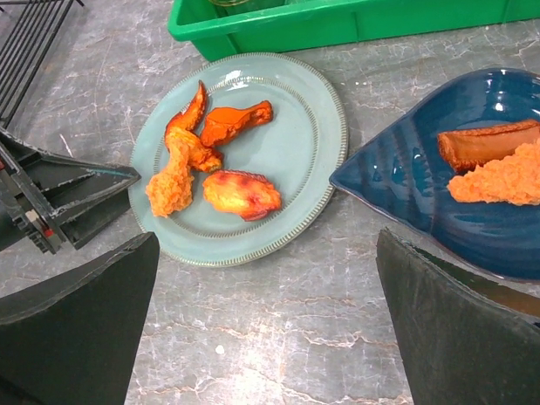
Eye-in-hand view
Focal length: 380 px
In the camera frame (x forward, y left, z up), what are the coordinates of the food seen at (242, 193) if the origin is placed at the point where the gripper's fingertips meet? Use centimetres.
(17.0, 2.2, 2.0)
